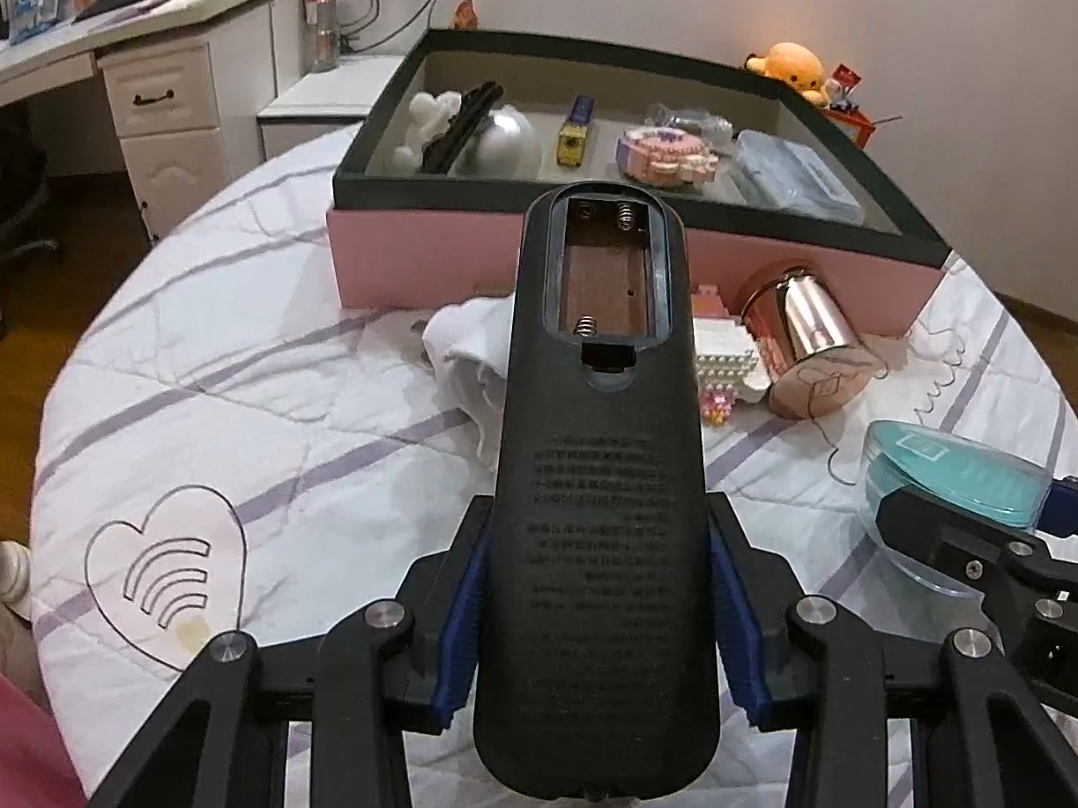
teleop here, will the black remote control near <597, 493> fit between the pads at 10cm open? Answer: Yes
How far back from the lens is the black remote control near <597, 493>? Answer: Looks like 10.1cm.
